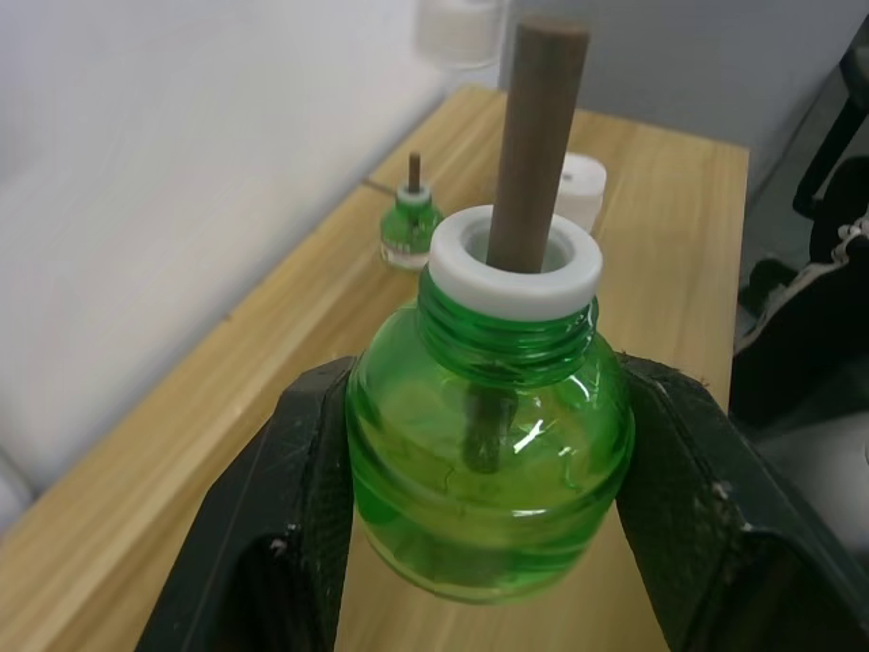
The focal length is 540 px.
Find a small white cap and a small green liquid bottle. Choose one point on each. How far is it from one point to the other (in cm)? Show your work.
Small white cap: at (557, 292), depth ≈ 6.3 cm
Small green liquid bottle: at (490, 420), depth ≈ 6.9 cm
Difference in the image plane ≈ 1.8 cm
Depth difference = 6.9 - 6.3 = 0.6 cm
Total distance = √(difference in the image plane² + depth difference²) = √(1.8² + 0.6²) = 1.9 cm
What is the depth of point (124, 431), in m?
0.28
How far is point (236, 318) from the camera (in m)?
0.33
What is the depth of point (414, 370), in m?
0.07
